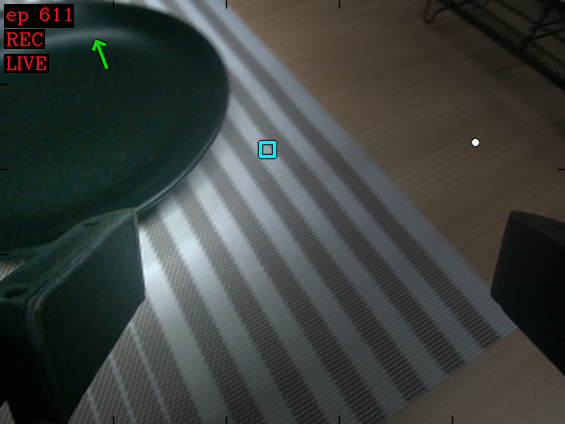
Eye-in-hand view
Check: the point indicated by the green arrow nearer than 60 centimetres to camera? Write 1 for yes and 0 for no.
1

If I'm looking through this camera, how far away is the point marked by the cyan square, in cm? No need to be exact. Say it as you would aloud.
Twenty-four centimetres.

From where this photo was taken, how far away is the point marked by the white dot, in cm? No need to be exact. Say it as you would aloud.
Twenty-five centimetres.

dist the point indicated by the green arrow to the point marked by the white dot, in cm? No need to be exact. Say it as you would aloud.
Twenty-seven centimetres.

